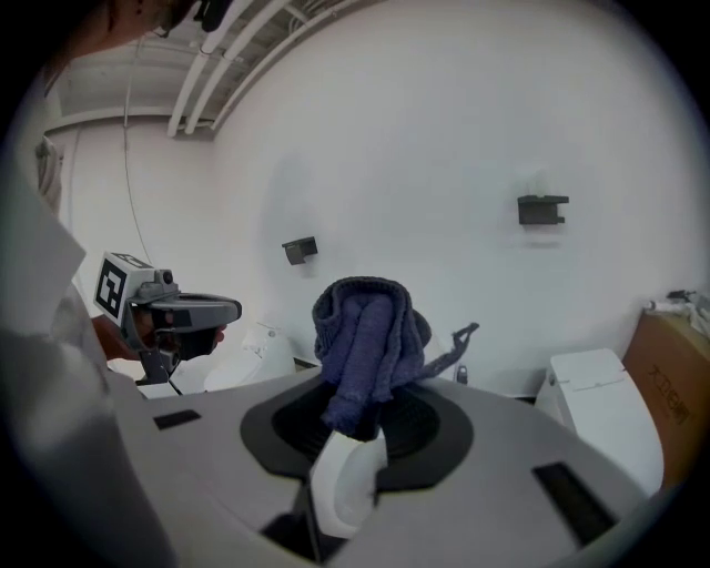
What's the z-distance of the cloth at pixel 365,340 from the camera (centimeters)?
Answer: 8.7cm.
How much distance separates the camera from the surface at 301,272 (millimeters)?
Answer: 1060mm.
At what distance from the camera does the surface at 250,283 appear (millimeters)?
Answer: 1427mm.
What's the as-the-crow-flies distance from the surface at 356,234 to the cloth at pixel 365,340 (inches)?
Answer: 30.0in.
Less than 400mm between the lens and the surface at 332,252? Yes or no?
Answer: No.
